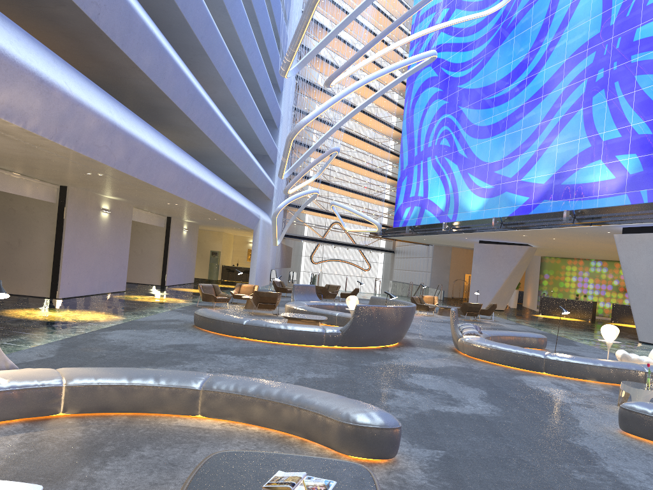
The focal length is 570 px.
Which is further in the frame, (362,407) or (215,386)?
(215,386)

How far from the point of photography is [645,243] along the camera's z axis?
2021 cm

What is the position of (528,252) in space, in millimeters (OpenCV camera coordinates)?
(11853, -666, 33191)

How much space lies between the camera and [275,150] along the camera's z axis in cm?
3800

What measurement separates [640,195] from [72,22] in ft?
62.8

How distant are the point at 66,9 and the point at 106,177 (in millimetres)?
3841

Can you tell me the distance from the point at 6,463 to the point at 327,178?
4692 centimetres

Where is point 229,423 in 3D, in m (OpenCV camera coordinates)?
(-1.02, 1.68, 5.97)

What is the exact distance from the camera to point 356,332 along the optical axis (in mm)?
12184

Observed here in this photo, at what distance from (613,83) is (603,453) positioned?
2045cm

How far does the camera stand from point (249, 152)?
2897cm

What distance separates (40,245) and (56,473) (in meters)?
14.6

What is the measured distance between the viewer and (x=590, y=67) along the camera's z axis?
23715mm

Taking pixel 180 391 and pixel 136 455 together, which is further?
pixel 180 391

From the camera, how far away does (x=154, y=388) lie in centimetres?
592

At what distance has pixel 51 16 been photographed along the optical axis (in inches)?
496

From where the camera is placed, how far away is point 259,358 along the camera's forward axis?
10.0 meters

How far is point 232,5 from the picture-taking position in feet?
71.6

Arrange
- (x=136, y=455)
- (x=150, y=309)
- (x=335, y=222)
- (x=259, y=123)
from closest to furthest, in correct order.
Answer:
(x=136, y=455)
(x=150, y=309)
(x=259, y=123)
(x=335, y=222)

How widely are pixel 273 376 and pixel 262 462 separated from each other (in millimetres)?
4826

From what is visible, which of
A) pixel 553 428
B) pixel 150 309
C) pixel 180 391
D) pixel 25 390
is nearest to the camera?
pixel 25 390

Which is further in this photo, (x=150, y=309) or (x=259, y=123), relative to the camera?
(x=259, y=123)

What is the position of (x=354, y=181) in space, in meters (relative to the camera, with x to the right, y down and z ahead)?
(2.72, -7.92, 54.07)
